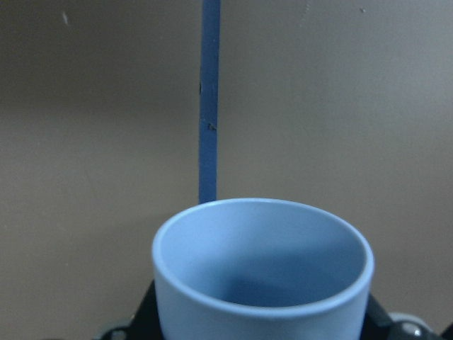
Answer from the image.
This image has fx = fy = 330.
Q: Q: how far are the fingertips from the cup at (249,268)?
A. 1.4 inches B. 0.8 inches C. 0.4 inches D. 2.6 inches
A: B
